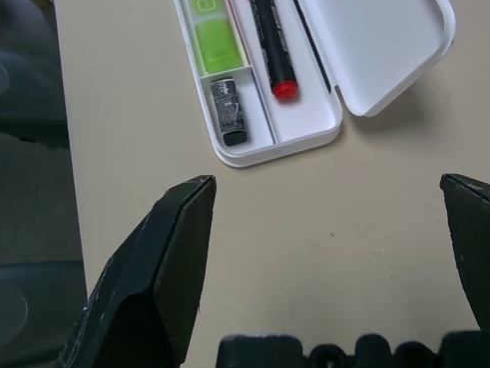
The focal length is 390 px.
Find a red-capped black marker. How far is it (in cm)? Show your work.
Position in the image: (282, 81)
Edges: (258, 30), (281, 24)
Size in pixels = sqrt((281 - 258)**2 + (30 - 24)**2) = 24 px
True size ~ 1.7 cm
Distance = focal length * true size / size in pixels = 390 * 1.7 / 24 = 27.6 cm
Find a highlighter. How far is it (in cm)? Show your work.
Position in the image: (219, 51)
Edges: (191, 14), (225, 4)
Size in pixels = sqrt((225 - 191)**2 + (14 - 4)**2) = 35 px
True size ~ 2.4 cm
Distance = focal length * true size / size in pixels = 390 * 2.4 / 35 = 26.7 cm
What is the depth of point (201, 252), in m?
0.106
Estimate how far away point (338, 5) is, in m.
0.258
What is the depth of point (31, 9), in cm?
120.0
